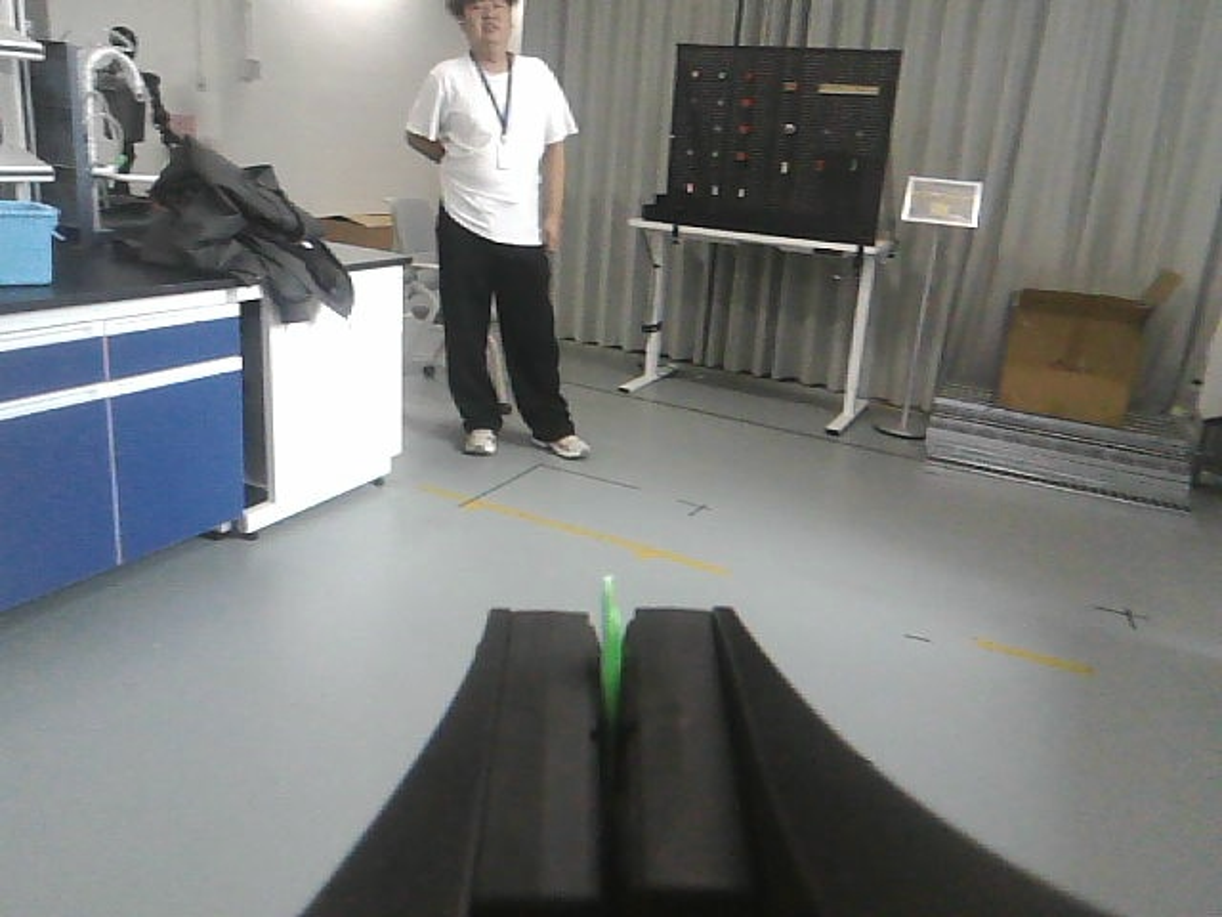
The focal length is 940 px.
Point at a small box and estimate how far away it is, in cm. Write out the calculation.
Location: (27, 224)
Opposite edges: (29, 203), (29, 283)
Size in the image = 283 - 203 = 80 px
Real size ≈ 16.2 cm
Distance from the camera = focal length × real size / size in the image = 940 × 16.2 / 80 = 190.3 cm
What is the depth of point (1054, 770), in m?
1.832
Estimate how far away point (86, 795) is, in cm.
156.9
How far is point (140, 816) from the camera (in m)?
1.533
